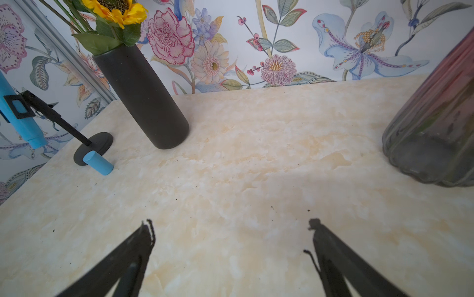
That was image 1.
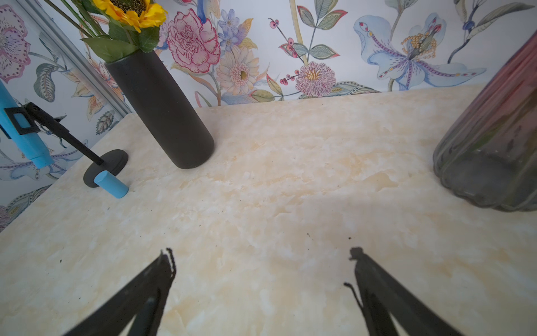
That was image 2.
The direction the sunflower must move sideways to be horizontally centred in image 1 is right.
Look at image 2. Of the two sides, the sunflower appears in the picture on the left.
